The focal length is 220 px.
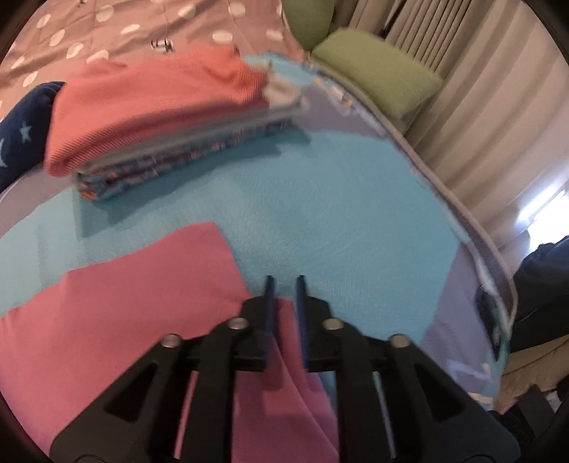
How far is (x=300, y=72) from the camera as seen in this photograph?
41.6 centimetres

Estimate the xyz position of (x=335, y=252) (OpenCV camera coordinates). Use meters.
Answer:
(0.037, 0.020, 0.159)

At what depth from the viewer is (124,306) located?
0.291 ft

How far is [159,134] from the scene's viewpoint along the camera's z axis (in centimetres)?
12.6

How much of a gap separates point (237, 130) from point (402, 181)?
9.77 inches

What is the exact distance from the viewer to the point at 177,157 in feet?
0.496

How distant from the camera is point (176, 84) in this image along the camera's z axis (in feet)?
0.431

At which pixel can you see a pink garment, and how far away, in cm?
(124, 320), 8.4 cm

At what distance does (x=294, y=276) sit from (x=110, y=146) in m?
0.153

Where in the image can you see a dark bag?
(540, 285)

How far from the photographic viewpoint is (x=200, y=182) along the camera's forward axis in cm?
15.6

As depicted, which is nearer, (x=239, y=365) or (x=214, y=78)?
(x=239, y=365)

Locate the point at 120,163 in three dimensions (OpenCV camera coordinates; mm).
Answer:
(-116, -44, 117)

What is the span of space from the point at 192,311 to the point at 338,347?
0.243 ft

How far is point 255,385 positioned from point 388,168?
313mm

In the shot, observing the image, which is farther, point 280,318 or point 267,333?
point 280,318

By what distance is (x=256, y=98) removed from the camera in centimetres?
16.3

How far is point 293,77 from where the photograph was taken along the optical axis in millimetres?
379

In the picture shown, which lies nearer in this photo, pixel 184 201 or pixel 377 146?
pixel 184 201
